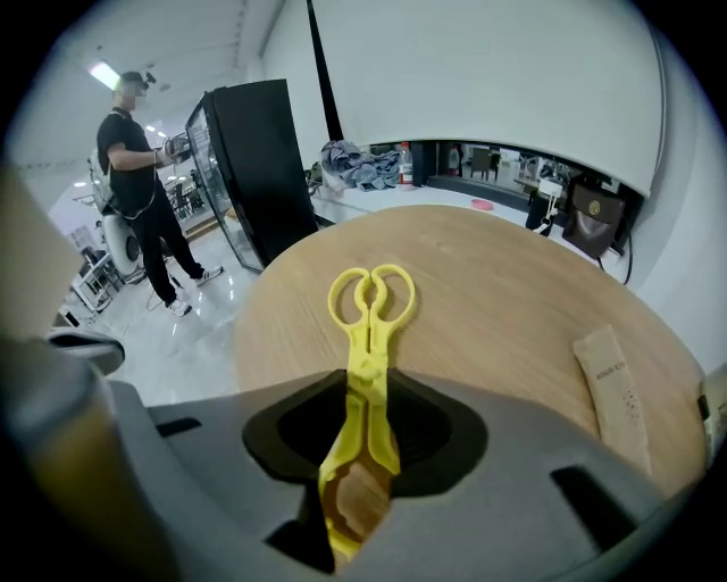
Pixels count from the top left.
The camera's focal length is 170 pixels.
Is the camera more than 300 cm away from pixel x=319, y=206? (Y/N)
N
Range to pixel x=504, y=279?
Looks like 17.1 cm.
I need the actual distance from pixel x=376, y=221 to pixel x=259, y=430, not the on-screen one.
They're about 34.4 cm apart.
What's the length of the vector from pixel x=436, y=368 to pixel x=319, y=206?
Somewhere around 160.4 cm.
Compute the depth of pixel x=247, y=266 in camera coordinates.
Close to 119.5 cm.
